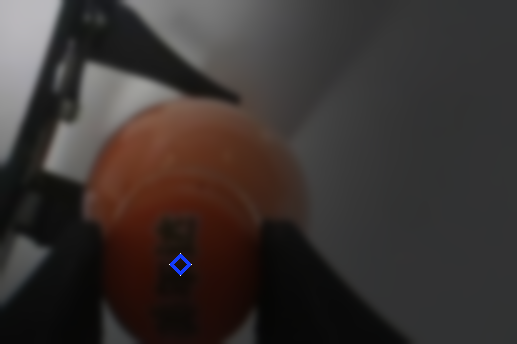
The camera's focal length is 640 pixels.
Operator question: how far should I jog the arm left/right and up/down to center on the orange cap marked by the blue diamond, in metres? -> left 0.001, up 0.008
